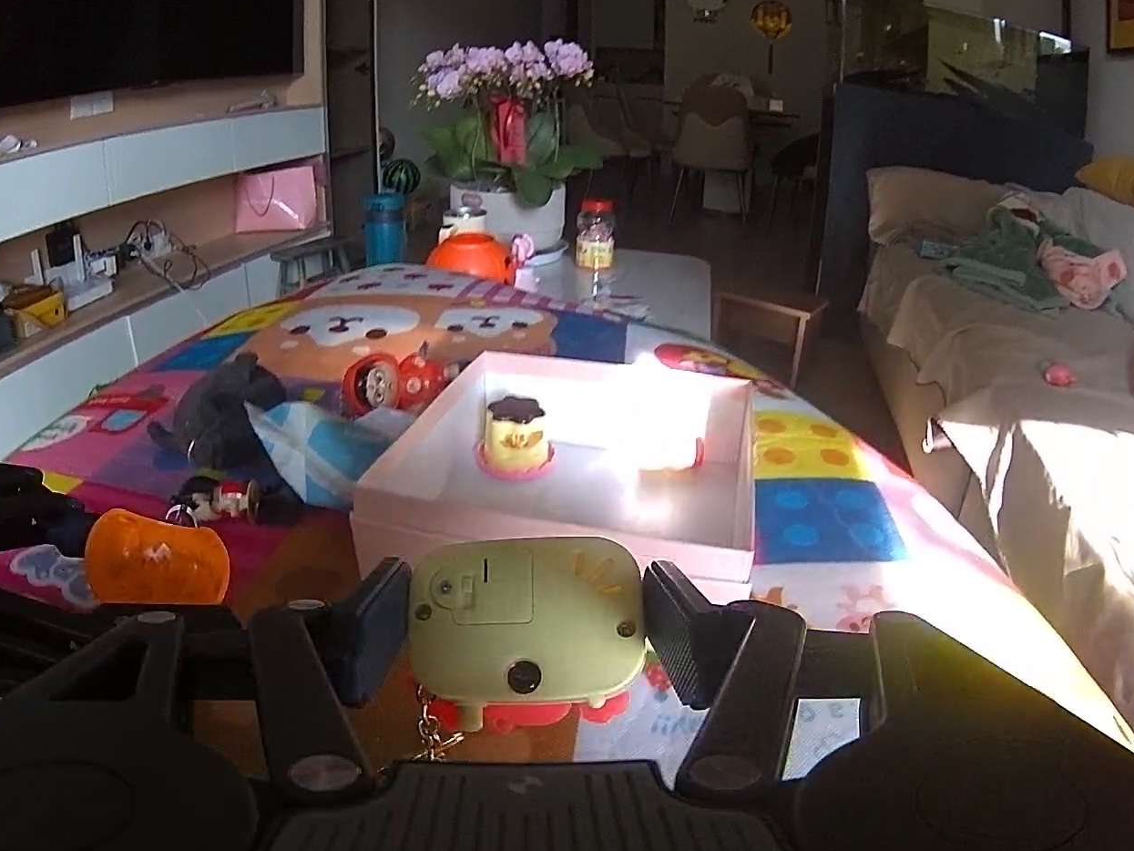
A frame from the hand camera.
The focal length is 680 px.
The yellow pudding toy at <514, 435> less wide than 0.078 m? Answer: yes
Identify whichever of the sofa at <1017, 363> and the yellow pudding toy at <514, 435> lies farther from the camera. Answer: The sofa is further.
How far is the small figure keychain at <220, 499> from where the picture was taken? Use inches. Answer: Approximately 15.6 in.
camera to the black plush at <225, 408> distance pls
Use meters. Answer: I'd say 0.441 m.
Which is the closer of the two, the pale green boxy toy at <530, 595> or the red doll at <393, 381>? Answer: The pale green boxy toy is closest.
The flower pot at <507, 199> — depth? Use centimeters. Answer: The flower pot at <507, 199> sits about 132.7 cm away.
